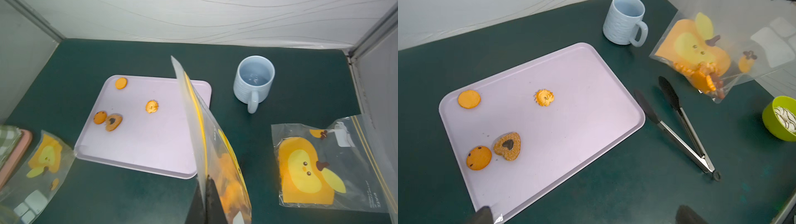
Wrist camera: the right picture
Q: tool tip to the plain orange round at (468,99), distance please
Roughly is fine. Use a full sentence.
A: Measured from the fingertips, the plain orange round at (468,99) is 15 in away.
Q: Is the brown heart at (508,146) left or right of the gripper, and by how much? Roughly is fine. Use a full sentence.
A: The lateral offset of the brown heart at (508,146) from the gripper fingertips is 6 in left.
Q: How should I move, left or right, to get my gripper in line with the chip-dotted round at (478,157)? Use a full sentence.
A: With the gripper as reference, the chip-dotted round at (478,157) sits to the left.
Q: distance left right from fingers to the flower at (544,98)? Roughly is fine. Use a full sentence.
A: In the left-right direction, the flower at (544,98) is displaced from the claw by 4 in left.
